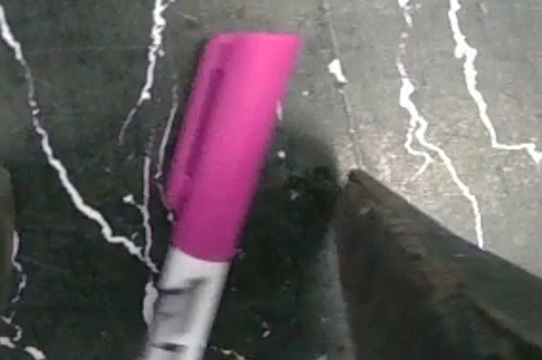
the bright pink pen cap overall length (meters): 0.039
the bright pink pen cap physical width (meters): 0.016
